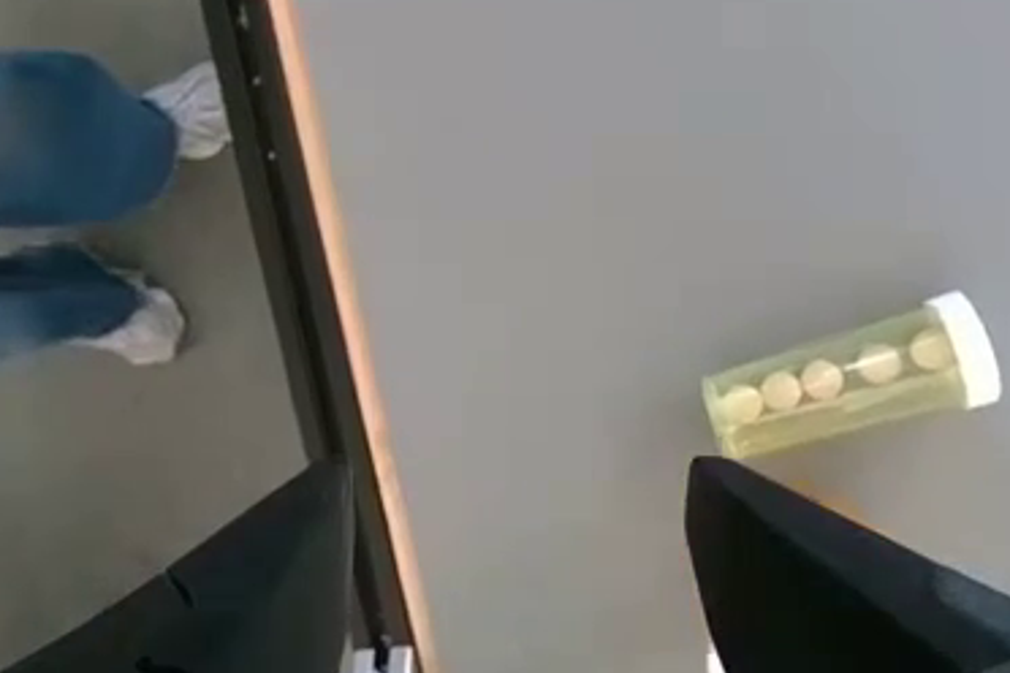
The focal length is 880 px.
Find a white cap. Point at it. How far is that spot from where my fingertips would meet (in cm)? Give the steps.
Where the fingertips would meet: at (536, 513), depth ≈ 10.9 cm
White cap: at (978, 362), depth ≈ 19.3 cm
Ahead = object depth − fingertip depth = 19.3 − 10.9 = 8.4 cm
Right of the fingertips ≈ 10.7 cm
Down from the fingertips ≈ -1.9 cm
Distance = √(ahead² + right² + down²) = √(8.4² + 10.7² + (-1.9)²) = 13.7 cm
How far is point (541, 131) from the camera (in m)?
0.233
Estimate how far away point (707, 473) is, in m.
0.104
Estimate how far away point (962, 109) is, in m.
0.206
